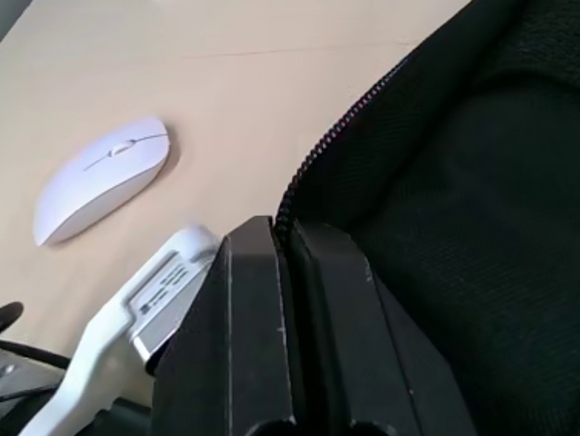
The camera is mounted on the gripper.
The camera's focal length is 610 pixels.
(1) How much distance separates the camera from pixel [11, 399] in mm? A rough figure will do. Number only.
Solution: 200
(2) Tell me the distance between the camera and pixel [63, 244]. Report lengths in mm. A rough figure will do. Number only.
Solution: 385
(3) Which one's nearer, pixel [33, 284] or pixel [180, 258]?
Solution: pixel [180, 258]
